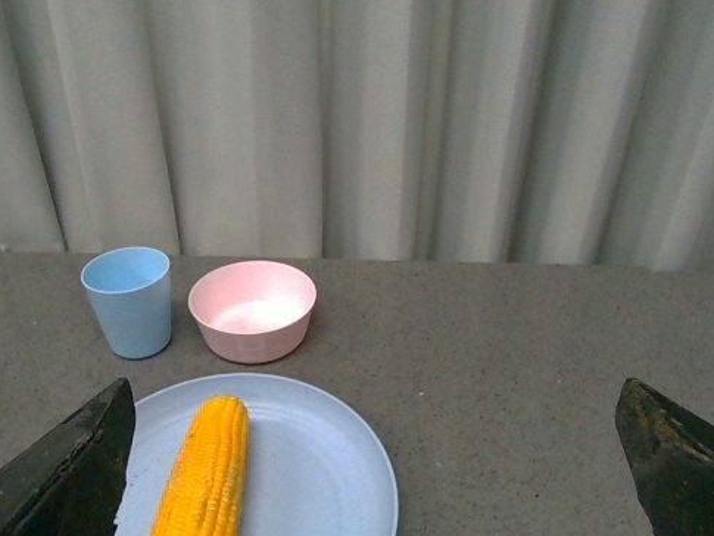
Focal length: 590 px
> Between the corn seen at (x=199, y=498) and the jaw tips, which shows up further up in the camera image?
The jaw tips
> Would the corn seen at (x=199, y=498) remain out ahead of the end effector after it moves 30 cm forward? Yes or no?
No
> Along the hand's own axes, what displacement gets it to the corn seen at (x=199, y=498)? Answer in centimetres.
Left by 7.9 cm, down by 23.1 cm, forward by 15.8 cm
